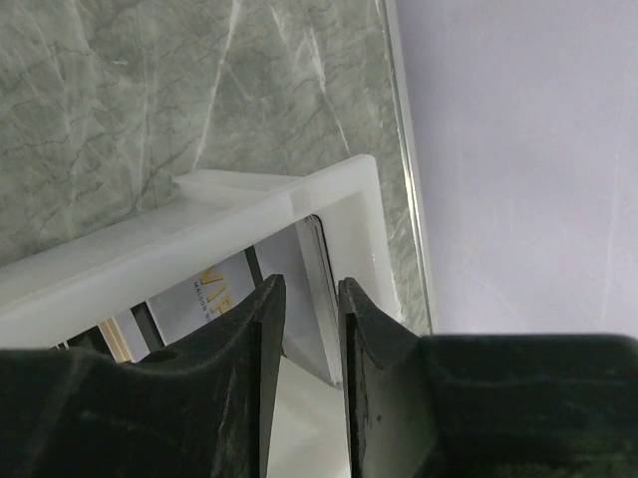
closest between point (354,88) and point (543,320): point (354,88)
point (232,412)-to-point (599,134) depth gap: 0.163 m
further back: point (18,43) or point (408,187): point (408,187)
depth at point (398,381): 0.044 m
